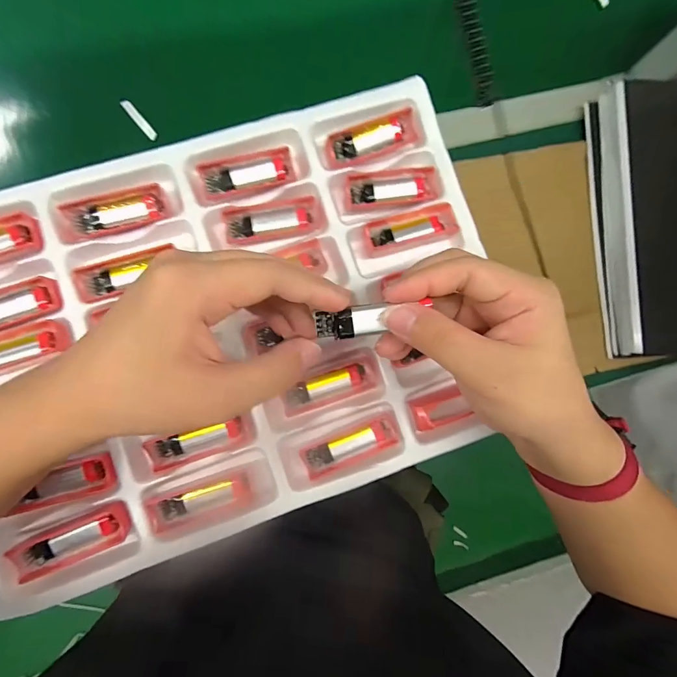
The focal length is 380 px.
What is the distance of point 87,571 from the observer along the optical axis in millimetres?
289

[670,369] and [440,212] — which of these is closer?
[440,212]

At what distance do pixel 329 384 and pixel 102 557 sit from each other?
0.220 m

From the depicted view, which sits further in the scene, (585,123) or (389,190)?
(585,123)

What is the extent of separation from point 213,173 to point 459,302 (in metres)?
0.233

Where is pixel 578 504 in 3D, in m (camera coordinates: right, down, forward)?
(0.196, 0.135, 0.307)

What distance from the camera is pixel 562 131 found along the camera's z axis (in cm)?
43.6

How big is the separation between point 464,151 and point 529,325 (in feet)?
1.120

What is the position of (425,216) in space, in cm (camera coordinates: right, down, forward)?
(7.7, -10.8, 33.4)

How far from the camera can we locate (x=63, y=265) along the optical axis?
0.302 metres

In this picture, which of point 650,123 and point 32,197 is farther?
point 650,123

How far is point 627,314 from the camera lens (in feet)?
1.290

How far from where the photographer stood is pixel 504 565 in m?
1.194

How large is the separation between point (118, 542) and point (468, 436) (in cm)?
29.2

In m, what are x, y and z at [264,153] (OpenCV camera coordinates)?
(-0.063, -0.159, 0.324)

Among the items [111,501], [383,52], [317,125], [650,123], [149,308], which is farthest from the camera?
[383,52]

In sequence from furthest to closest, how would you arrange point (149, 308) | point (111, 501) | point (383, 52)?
point (383, 52), point (111, 501), point (149, 308)

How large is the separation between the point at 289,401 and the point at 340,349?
6.0cm

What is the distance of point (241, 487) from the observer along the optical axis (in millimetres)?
305

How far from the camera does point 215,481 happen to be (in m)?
0.305

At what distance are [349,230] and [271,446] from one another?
19.2 cm

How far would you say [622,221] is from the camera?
0.397 meters

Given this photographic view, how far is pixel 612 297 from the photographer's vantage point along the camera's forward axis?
16.04 inches
